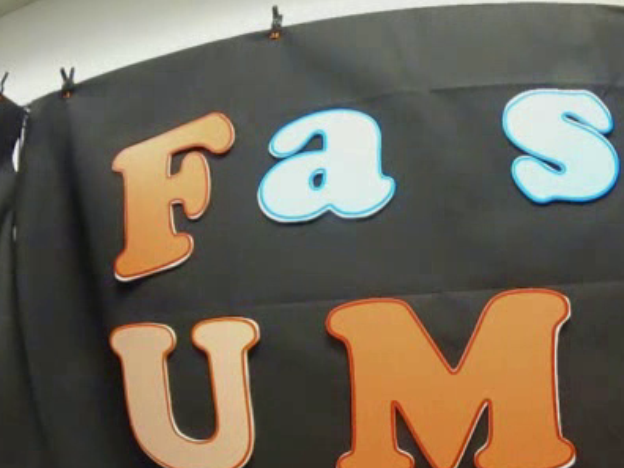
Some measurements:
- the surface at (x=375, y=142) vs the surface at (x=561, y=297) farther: The surface at (x=375, y=142)
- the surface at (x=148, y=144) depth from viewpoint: 102.5 cm
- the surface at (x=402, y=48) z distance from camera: 90.9 cm
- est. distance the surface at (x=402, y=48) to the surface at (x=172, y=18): 83.2 cm
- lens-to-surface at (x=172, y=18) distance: 137.6 cm
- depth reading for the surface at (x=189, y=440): 82.0 cm
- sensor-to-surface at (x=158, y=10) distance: 140.1 cm
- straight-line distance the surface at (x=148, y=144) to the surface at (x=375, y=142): 48.7 cm
